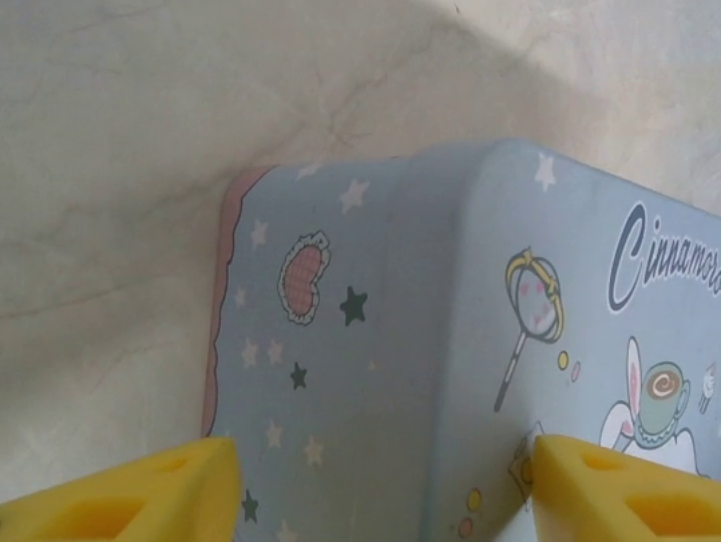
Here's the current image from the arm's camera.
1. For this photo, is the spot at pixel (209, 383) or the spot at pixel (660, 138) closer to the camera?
the spot at pixel (209, 383)
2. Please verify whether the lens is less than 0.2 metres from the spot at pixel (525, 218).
yes
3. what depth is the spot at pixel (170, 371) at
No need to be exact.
approximately 0.12 metres
